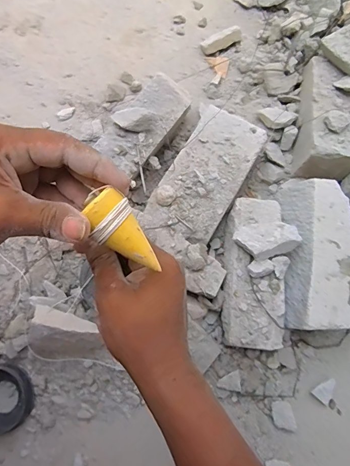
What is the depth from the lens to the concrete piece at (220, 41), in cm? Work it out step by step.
Edge pixels: (200, 50), (241, 31)
Physical size parallel to the image plane ≈ 8.5 cm
Size in pixels = sqrt((241 - 200)^2 + (50 - 31)^2) = 45 px
Focal length ≈ 370 px
Depth = focal length * physical size / size in pixels = 370 * 8.5 / 45 = 69.9 cm
